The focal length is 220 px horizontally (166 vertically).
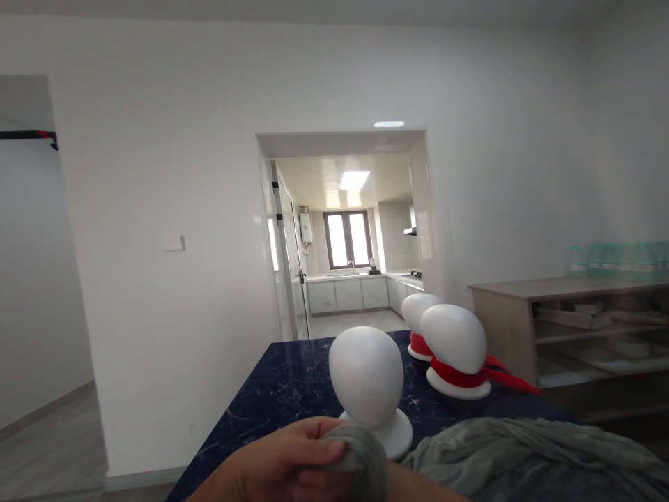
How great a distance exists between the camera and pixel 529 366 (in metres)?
0.840

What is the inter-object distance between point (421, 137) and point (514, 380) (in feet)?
4.587

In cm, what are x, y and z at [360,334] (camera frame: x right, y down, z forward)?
(6.1, 25.5, 49.4)

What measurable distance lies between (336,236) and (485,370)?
168.07 inches

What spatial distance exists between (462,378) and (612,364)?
1.013 m

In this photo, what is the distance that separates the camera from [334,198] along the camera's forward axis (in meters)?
4.349

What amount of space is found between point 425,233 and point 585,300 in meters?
0.842

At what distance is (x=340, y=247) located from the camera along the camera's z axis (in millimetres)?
4718

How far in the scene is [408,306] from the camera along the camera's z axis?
0.787 meters

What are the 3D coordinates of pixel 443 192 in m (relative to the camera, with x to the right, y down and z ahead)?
(0.555, -0.390, 1.108)

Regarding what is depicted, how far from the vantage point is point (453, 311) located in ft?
1.916

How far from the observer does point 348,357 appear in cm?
43.2

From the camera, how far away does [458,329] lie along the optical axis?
54.7 centimetres

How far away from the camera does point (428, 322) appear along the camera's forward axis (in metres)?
0.616

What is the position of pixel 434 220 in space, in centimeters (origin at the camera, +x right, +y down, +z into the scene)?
(52.3, -21.0, 112.4)

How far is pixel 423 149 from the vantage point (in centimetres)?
116.3

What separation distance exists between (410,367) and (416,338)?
5.51 inches

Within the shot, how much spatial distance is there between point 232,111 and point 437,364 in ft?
5.253
